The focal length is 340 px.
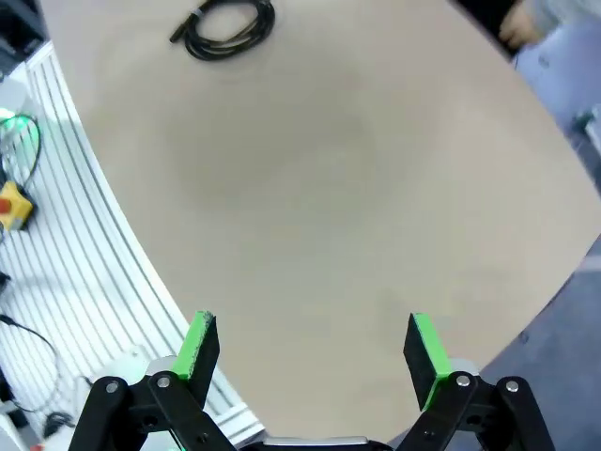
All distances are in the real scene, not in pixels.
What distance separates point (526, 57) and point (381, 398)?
189.4 centimetres

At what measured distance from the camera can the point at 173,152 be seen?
413mm

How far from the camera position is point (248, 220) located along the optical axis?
40.0 centimetres

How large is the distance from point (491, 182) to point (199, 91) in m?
0.411

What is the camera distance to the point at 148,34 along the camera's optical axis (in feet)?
1.441

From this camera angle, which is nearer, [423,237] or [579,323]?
[423,237]

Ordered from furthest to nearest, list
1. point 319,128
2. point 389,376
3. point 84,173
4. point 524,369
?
point 524,369, point 84,173, point 319,128, point 389,376

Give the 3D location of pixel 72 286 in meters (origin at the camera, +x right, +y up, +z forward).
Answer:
(-0.441, -0.099, 0.542)

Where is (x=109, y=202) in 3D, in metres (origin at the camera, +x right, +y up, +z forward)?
(-0.359, 0.059, 0.558)

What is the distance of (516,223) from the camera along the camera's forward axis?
0.393m

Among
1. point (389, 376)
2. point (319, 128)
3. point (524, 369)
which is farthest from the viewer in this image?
point (524, 369)

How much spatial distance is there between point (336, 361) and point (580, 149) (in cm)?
164.3

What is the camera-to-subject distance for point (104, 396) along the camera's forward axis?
0.081 metres

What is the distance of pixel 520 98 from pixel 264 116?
383 millimetres

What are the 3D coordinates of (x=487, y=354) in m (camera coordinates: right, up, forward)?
(0.237, -0.155, 0.374)

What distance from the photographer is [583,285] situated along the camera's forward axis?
122.4cm

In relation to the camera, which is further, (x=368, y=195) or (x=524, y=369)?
(x=524, y=369)

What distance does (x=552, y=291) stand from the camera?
1.249 ft

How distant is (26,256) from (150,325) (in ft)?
1.133

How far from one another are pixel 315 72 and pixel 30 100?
726 mm

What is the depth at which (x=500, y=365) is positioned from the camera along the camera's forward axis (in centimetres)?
120.7

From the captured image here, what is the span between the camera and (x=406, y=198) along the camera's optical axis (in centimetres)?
39.9

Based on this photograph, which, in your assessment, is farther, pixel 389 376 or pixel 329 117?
pixel 329 117
